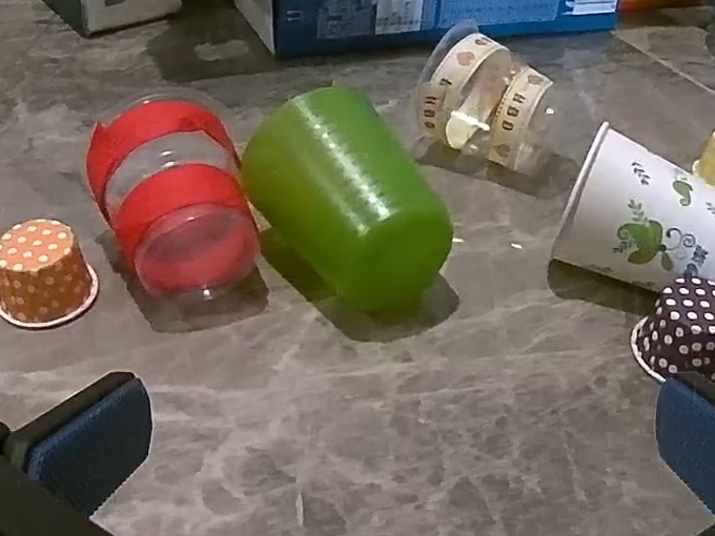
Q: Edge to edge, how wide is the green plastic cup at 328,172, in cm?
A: 6.5
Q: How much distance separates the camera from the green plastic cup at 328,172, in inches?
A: 12.8
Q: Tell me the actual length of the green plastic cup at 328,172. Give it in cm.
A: 10.1
